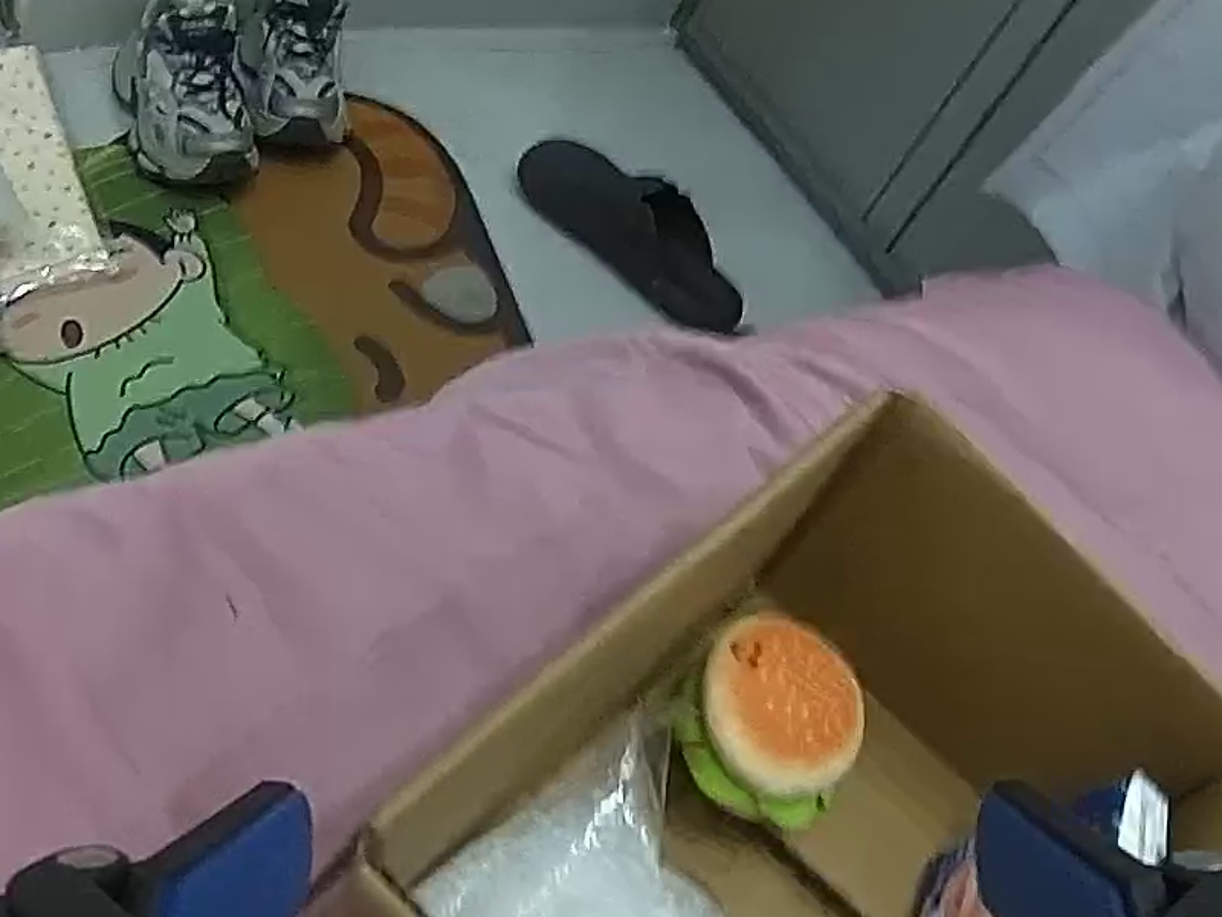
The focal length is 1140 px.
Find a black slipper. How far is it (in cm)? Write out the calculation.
Pixel: (639, 248)
Edge pixels: (537, 142), (743, 313)
Size in the image = √((743 - 537)² + (313 - 142)²) = 268 px
Real size ≈ 28.8 cm
Depth = focal length × real size / size in the image = 1140 × 28.8 / 268 = 122.5 cm
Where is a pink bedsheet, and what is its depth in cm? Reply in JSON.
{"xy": [51, 668], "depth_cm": 25.1}
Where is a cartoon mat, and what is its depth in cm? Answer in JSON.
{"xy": [127, 362], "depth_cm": 84.4}
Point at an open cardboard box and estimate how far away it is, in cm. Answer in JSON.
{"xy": [982, 546], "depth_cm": 30.8}
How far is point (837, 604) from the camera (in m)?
0.35
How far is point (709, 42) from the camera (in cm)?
149.5
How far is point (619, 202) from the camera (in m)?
1.13
